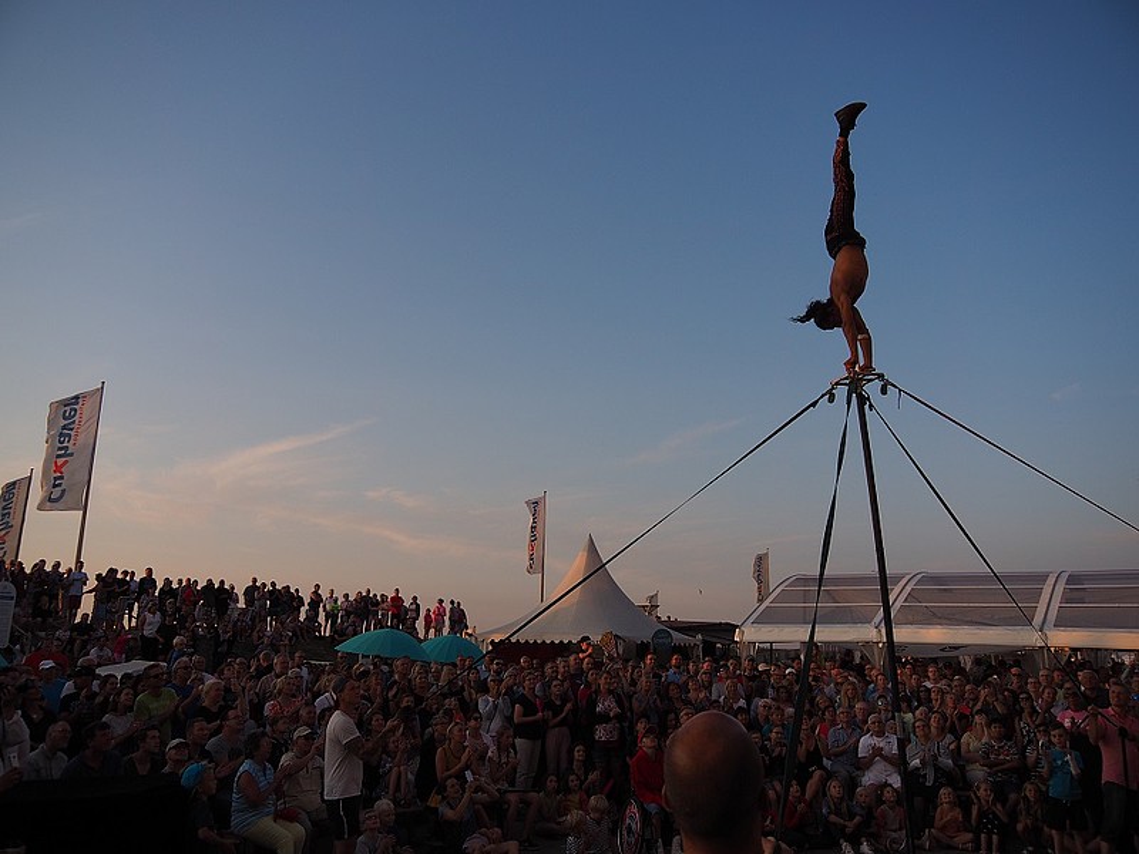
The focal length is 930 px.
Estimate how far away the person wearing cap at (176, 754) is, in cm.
627.1
